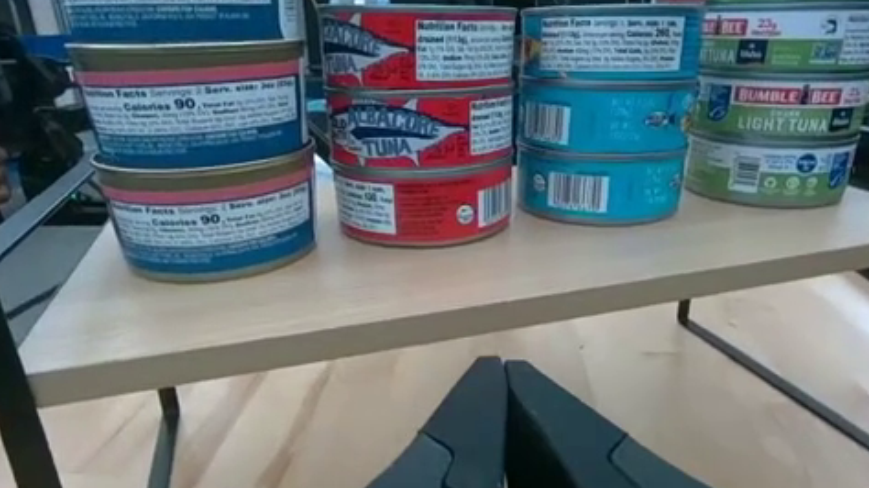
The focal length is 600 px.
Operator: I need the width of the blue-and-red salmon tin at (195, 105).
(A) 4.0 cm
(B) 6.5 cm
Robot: A
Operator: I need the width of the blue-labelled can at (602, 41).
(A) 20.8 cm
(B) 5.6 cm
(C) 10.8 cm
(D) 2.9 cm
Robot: D
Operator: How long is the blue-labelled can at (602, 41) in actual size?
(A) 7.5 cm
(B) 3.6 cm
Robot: A
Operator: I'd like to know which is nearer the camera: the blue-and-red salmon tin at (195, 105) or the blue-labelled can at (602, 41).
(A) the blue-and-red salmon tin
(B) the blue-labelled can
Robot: A
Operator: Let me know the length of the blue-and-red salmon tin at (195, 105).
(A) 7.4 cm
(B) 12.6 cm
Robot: A
